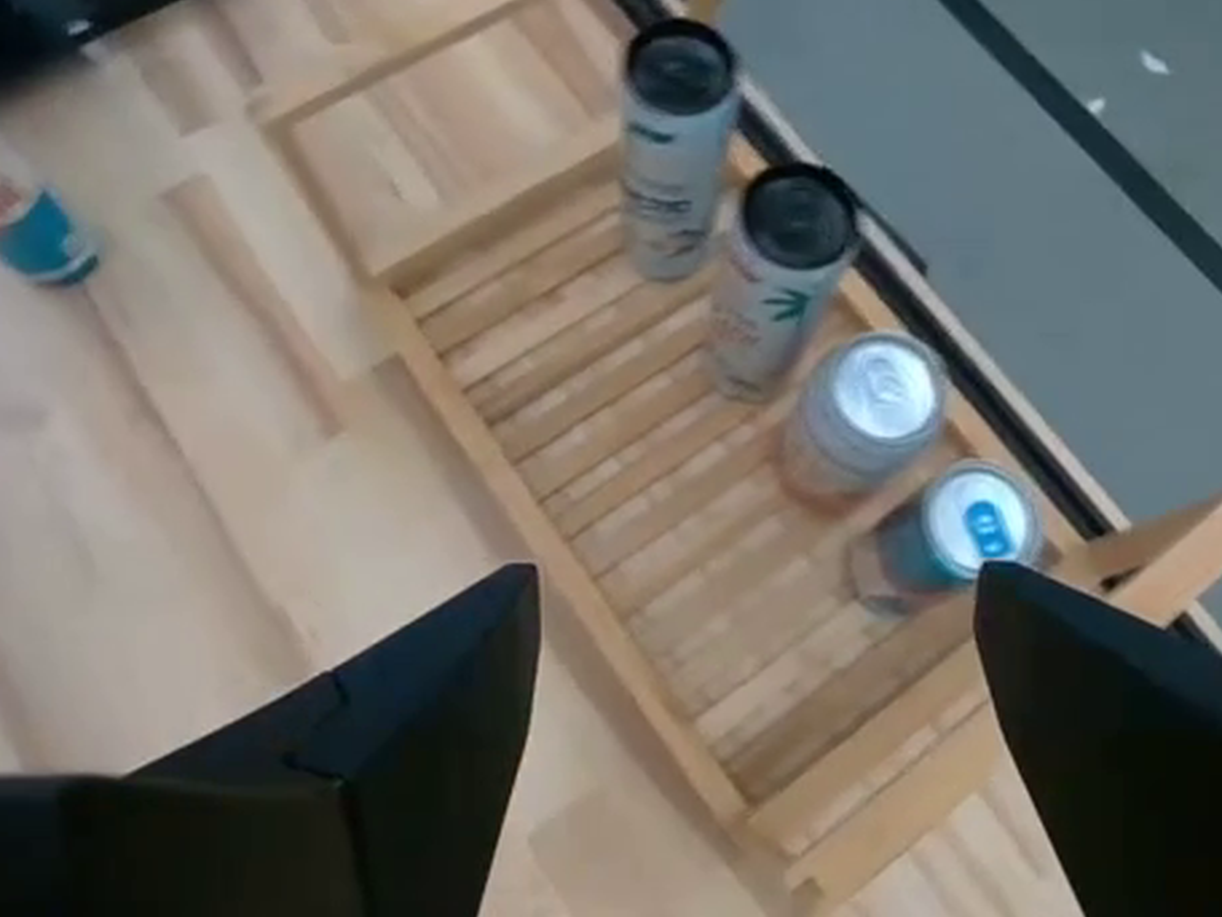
(1) If you extend the line from the blue-bodied can located at (x=966, y=524) through the Spindrift can located at (x=679, y=63) beyond the Spindrift can located at (x=679, y=63), does it keep heading left or right horizontally? Answer in JSON.
Solution: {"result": "left"}
(2) Sliding the Spindrift can located at (x=679, y=63) straight sideways in the image until it meets the blue-bodied can located at (x=966, y=524), which direction would it travel: right or left? Answer in JSON.
Solution: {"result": "right"}
(3) A puck slides from the silver can located at (x=869, y=411) horizontally toward the left border of the image. Will it go over the image's central vertical line? Answer in JSON.
Solution: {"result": "yes"}
(4) To find the silver can located at (x=869, y=411) in a copy of this photo rotated 180 degrees, should you look on the right or left? Answer in JSON.
Solution: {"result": "left"}
